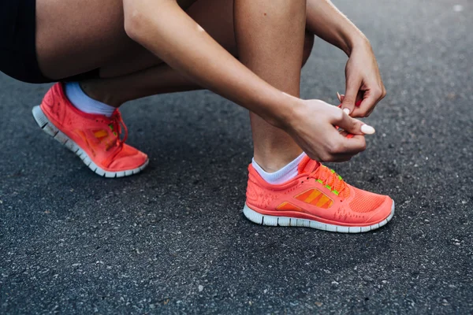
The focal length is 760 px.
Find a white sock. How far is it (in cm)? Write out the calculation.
Location: (280, 173)
Endpoints: (259, 175), (305, 155)
Size in pixels = sqrt((305 - 259)^2 + (175 - 155)^2) = 50 px
Physical size ≈ 8.9 cm
Distance = focal length * physical size / size in pixels = 760 * 8.9 / 50 = 135.3 cm
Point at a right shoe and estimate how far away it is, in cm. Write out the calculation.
Location: (315, 201)
Endpoints: (247, 194), (392, 211)
Size in pixels = sqrt((392 - 247)^2 + (211 - 194)^2) = 146 px
Physical size ≈ 26.2 cm
Distance = focal length * physical size / size in pixels = 760 * 26.2 / 146 = 136.4 cm
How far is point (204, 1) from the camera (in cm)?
141.2
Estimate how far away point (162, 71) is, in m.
1.472
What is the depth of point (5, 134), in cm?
177.7
